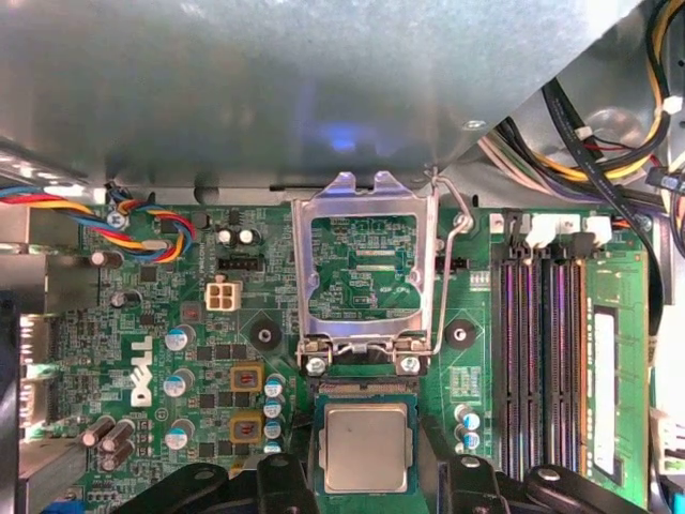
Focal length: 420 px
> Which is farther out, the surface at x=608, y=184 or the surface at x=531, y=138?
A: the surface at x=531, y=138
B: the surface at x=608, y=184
A: the surface at x=531, y=138
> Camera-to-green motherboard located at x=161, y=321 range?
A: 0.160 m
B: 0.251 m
A: 0.160 m
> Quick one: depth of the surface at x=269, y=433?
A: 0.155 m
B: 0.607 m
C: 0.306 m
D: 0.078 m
A: 0.155 m
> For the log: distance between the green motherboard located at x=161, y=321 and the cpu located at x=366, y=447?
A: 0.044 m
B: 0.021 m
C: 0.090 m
C: 0.090 m
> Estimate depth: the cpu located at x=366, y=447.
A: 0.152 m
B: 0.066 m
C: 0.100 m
A: 0.152 m
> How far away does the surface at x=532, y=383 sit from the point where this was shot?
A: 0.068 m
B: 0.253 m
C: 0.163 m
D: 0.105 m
C: 0.163 m
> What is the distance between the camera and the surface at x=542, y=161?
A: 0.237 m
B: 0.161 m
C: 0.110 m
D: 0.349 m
B: 0.161 m
